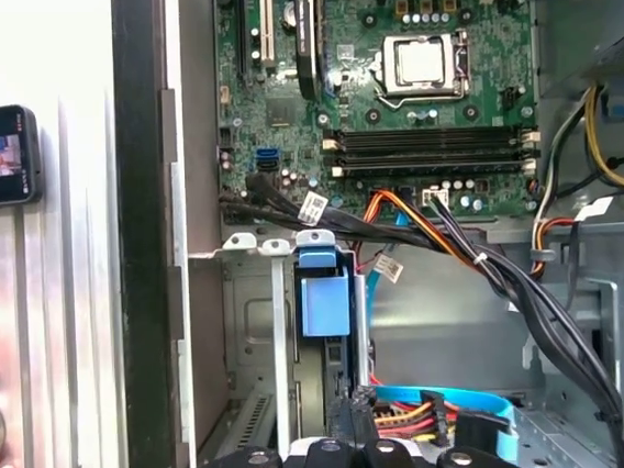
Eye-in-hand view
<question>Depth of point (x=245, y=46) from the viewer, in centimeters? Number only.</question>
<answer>33.8</answer>
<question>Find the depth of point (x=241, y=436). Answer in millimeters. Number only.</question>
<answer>261</answer>
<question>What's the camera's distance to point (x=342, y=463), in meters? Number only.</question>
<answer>0.104</answer>
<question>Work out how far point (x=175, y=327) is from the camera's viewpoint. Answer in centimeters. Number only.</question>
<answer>18.5</answer>
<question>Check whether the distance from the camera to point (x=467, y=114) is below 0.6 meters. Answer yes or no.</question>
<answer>yes</answer>
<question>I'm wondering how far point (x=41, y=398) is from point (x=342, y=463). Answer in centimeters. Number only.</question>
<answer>35.8</answer>
